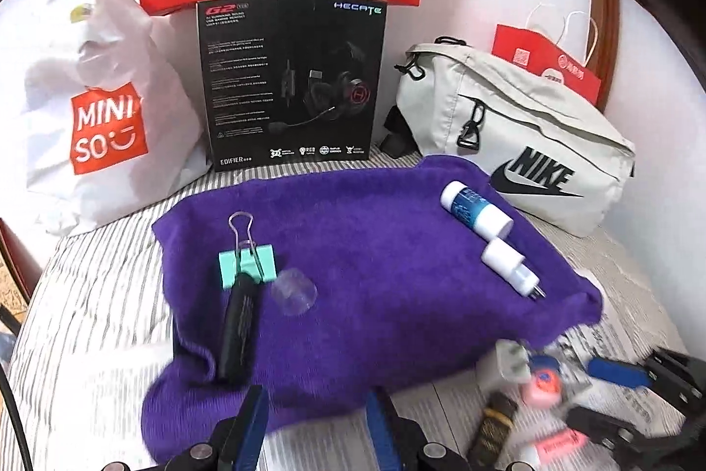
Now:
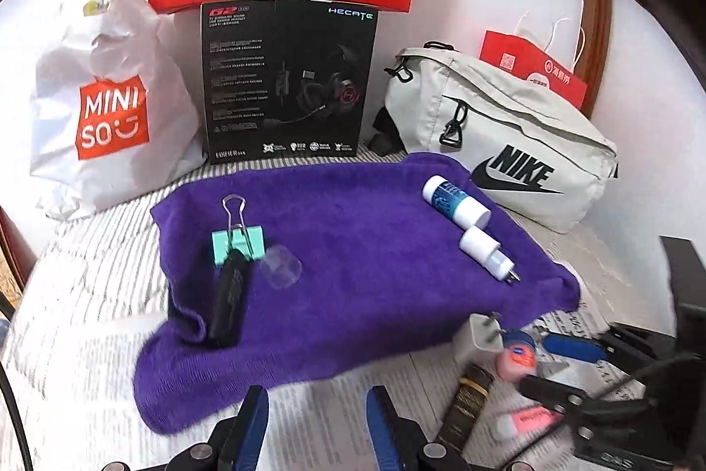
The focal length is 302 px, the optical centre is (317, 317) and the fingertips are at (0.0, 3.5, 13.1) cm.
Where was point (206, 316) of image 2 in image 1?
[216, 351]
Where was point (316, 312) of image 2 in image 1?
[333, 340]
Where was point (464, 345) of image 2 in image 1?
[489, 373]
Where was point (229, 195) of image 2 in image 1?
[236, 212]
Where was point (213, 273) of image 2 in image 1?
[221, 299]
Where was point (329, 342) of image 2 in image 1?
[347, 373]
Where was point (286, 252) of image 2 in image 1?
[300, 275]
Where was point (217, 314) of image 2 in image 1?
[227, 349]
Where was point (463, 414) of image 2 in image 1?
[487, 448]
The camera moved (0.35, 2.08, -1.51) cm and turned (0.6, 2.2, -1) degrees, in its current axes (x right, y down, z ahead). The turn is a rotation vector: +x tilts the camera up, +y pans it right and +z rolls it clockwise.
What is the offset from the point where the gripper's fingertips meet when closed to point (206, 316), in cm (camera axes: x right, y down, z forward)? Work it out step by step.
Same point in image 1: (216, 351)
Lens distortion: small
Without the rotation = (216, 351) rotated by (-0.6, -2.2, 1) degrees = (202, 353)
Disparity in y = 353 - 316 = 37 px
Pixels from centre = 353 - 317 = 36 px
Depth = (focal length * move down - pixels from centre * move ahead) / disparity = (302 * 2.08 - 36 * (-1.51)) / 37 = (628.16 - (-54.36)) / 37 = 682.52 / 37 = 18.4 cm
Right of the camera ≈ -7.1 cm
Down from the camera ≈ -0.1 cm
Offset = (right, down, depth) - fingertips = (-7.1, -0.1, 18.4) - (0.0, 3.5, 13.1) = (-7.1, -3.6, 5.3) cm
Between the fingers? no
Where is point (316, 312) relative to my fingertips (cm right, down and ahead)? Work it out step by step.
Same point in image 1: (333, 340)
Lens distortion: small
Without the rotation = (333, 340) rotated by (-0.6, -2.2, 1) degrees = (321, 343)
Disparity in y = 343 - 312 = 31 px
Pixels from centre = 343 - 317 = 26 px
Depth = (focal length * move down - pixels from centre * move ahead) / disparity = (302 * 2.08 - 26 * (-1.51)) / 31 = (628.16 - (-39.26)) / 31 = 667.42 / 31 = 21.5 cm
Right of the camera = (x - centre x) * depth / focal length = (316 - 317) * 21.5 / 302 = -0.1 cm
Down from the camera = (y - centre y) * depth / focal length = (312 - 317) * 21.5 / 302 = -0.4 cm
Offset = (right, down, depth) - fingertips = (-0.1, -0.4, 21.5) - (0.0, 3.5, 13.1) = (-0.1, -3.9, 8.4) cm
Between the fingers? no
